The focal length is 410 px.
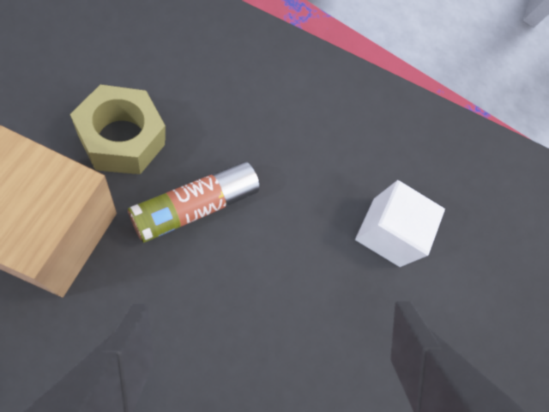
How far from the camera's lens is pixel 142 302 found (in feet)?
0.648

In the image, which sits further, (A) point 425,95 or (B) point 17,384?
(A) point 425,95

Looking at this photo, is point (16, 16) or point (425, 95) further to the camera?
point (425, 95)

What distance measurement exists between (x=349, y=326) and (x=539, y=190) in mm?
174

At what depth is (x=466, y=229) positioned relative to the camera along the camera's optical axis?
0.258 meters

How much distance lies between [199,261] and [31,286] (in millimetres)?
76

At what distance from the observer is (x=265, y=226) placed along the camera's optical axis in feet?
0.743

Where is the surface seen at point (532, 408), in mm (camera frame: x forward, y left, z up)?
(227, -142, -111)

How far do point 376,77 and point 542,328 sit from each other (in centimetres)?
18.8

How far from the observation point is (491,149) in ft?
0.942

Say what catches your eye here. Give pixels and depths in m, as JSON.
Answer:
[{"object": "nut", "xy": [114, 110], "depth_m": 0.217}, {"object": "block", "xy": [401, 224], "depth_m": 0.212}, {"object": "cube", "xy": [48, 213], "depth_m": 0.157}, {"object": "battery", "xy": [193, 201], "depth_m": 0.202}]

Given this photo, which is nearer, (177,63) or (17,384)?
(17,384)

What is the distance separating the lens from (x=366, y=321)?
221mm

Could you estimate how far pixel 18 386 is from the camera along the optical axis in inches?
6.85

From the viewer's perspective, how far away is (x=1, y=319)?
0.181 m

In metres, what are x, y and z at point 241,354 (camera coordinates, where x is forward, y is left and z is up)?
(0.200, 0.016, -0.072)

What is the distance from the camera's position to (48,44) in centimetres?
23.3

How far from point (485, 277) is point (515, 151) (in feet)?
0.333
